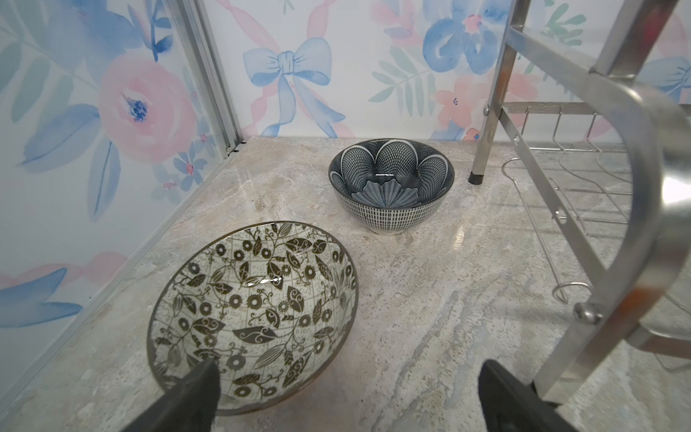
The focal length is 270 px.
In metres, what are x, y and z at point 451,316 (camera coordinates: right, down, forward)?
(0.081, 0.072, 0.203)

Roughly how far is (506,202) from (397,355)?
0.21 meters

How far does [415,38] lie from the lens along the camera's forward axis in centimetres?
38.3

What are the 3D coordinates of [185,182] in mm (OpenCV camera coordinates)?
(-246, -48, 423)

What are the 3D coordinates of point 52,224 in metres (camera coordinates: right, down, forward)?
(-0.275, 0.008, 0.260)

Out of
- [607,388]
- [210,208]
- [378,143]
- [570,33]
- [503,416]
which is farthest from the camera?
[570,33]

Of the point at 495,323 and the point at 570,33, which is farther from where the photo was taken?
the point at 570,33

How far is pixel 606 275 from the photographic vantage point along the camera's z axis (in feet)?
0.35

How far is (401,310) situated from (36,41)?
381 millimetres

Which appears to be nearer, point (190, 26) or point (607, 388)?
point (607, 388)

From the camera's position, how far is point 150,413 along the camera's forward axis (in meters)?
0.07

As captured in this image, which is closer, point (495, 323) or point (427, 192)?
point (495, 323)

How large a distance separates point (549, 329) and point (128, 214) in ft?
1.46

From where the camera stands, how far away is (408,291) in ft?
0.73

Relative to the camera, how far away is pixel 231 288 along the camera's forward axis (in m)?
0.20

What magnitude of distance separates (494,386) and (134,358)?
23.3 cm

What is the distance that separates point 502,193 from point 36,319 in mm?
481

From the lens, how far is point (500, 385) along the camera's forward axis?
0.260 feet

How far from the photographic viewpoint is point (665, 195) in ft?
0.28

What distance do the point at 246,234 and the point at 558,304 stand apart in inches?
9.63

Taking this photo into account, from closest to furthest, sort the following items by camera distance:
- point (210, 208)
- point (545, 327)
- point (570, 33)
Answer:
point (545, 327) < point (210, 208) < point (570, 33)

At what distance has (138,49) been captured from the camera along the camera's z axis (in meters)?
0.34

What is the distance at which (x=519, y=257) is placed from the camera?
0.787 feet
